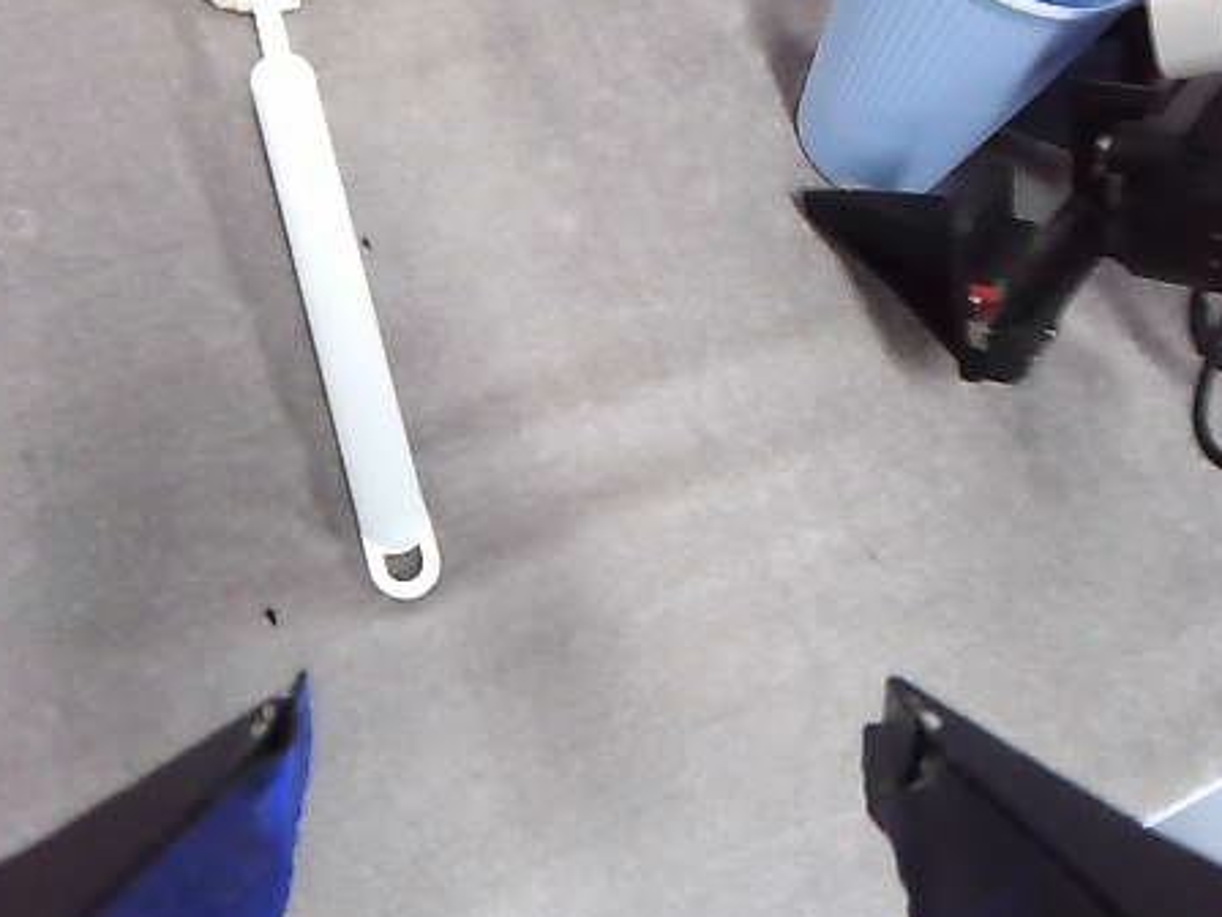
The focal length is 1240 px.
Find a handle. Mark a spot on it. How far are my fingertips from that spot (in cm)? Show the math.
Where the fingertips would meet: at (595, 724), depth ≈ 13.3 cm
Handle: at (402, 555), depth ≈ 34.4 cm
Ahead = object depth - fingertip depth = 34.4 - 13.3 = 21.1 cm
Right of the fingertips ≈ -5.4 cm
Down from the fingertips ≈ -0.4 cm
Distance = sqrt(ahead^2 + right^2 + down^2) = sqrt(21.1^2 + (-5.4)^2 + (-0.4)^2) = 21.8 cm
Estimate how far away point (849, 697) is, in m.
0.36
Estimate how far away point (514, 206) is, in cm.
40.1
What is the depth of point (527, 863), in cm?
32.2
